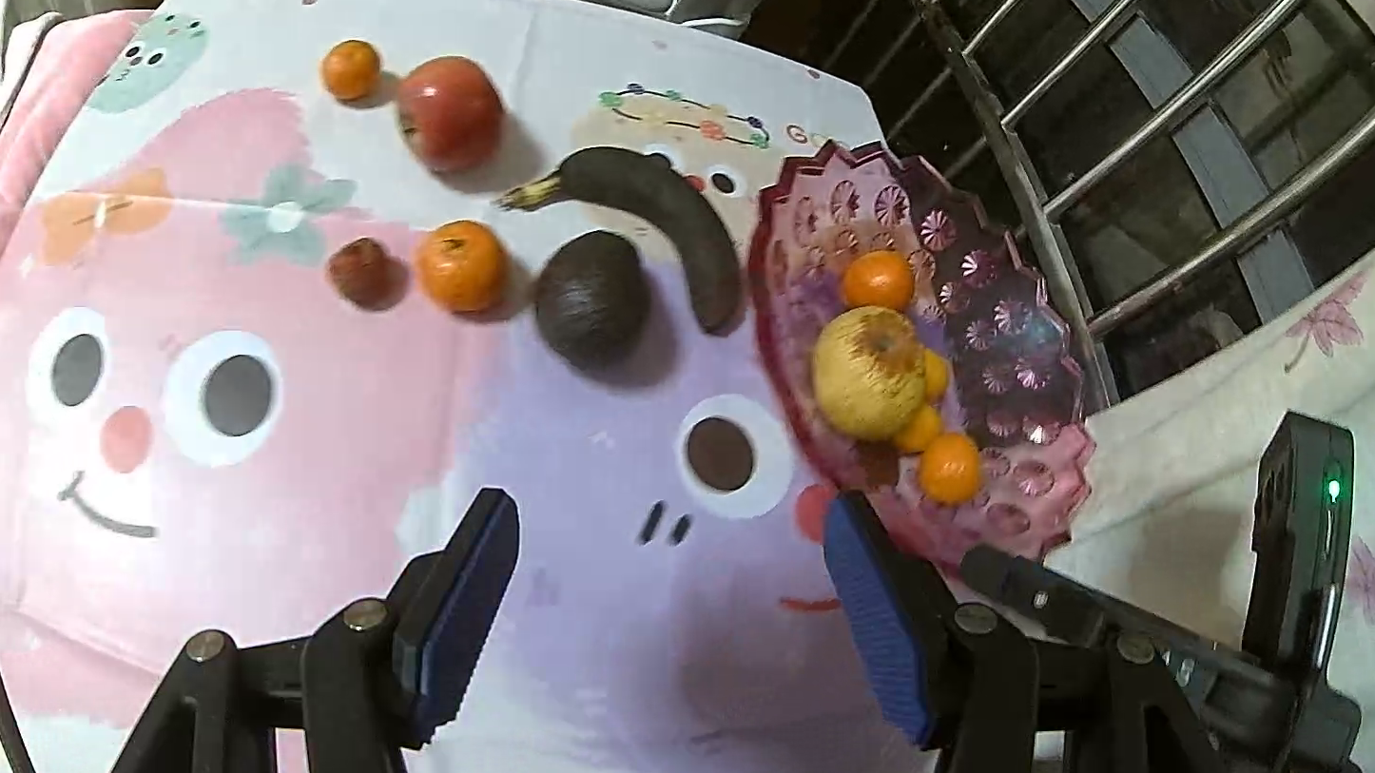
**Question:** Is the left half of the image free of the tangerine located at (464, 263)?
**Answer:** no

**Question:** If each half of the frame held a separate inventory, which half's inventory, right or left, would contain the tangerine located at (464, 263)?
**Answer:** left

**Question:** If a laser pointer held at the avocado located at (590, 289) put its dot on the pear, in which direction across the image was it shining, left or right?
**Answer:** right

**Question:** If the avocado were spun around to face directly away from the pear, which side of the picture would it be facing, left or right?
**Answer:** left

